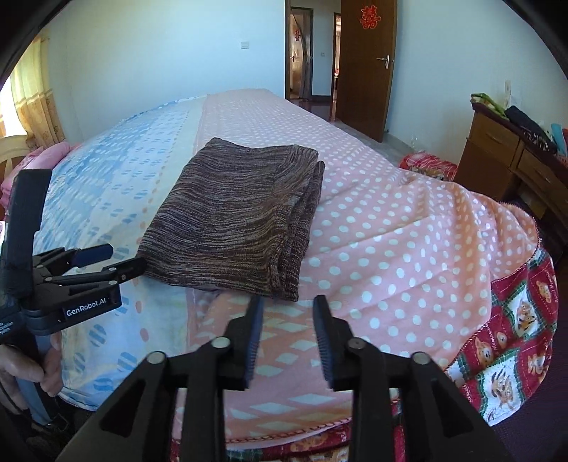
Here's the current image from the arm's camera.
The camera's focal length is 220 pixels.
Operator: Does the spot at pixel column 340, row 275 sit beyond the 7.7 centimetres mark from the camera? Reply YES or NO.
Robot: YES
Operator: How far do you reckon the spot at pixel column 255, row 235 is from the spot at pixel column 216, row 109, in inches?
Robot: Approximately 31.5 inches.
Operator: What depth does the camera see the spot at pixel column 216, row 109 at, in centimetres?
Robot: I'd estimate 73.3 centimetres.
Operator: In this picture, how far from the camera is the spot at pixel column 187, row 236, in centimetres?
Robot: It's about 22.3 centimetres away.
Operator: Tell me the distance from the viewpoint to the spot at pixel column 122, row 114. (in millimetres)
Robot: Roughly 1537 millimetres.
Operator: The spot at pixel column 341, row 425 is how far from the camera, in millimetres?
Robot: 103 millimetres from the camera.
